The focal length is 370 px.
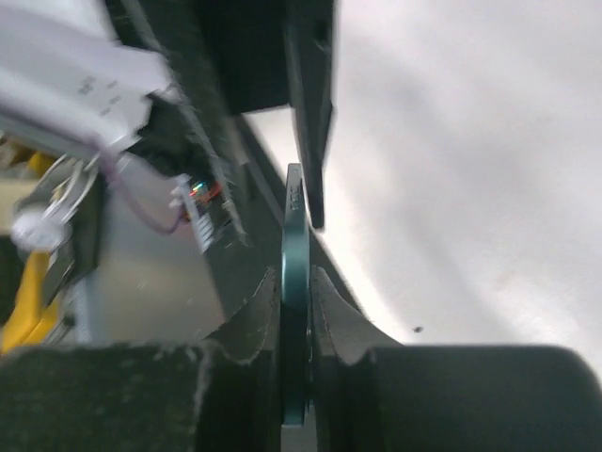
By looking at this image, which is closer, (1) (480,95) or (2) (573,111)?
(2) (573,111)

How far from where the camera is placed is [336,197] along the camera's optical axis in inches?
16.16

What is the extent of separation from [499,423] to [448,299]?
0.304 metres

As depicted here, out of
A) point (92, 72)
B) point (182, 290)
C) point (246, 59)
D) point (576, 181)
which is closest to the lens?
point (246, 59)

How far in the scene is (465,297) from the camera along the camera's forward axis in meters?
0.303

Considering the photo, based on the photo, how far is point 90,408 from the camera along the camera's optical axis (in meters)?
0.031

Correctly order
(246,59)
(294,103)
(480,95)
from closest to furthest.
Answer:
(294,103) → (246,59) → (480,95)

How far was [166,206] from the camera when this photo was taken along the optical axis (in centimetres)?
63.0

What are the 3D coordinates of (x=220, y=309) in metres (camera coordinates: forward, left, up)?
(0.475, 0.106, -0.101)

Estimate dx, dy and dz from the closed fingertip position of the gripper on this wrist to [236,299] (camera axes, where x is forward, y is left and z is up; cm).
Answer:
(31.2, 8.1, -6.9)

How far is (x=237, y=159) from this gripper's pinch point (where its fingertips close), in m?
0.054

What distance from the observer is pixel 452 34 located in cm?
37.2

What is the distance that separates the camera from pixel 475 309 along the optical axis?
0.295 m

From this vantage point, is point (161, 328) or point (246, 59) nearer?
point (246, 59)

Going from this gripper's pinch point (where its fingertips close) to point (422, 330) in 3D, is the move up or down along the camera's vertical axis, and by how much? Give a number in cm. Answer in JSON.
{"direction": "down", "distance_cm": 6.9}

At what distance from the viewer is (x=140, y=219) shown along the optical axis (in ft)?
2.206

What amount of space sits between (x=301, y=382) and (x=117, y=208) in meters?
0.752

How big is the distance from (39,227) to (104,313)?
230mm

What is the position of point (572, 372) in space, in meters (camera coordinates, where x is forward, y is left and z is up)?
(0.033, -0.024, -0.013)

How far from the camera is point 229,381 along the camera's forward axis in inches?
1.67

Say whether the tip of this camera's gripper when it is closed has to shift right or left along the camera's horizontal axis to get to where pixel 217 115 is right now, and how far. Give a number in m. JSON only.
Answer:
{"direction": "left", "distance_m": 0.032}

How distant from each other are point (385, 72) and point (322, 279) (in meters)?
0.359

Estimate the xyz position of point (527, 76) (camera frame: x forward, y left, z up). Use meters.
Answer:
(0.316, -0.196, 0.134)

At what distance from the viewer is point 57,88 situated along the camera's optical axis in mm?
371

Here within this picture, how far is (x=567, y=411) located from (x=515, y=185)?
31.6cm

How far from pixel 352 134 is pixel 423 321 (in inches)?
8.65

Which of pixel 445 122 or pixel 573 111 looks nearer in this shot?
pixel 573 111
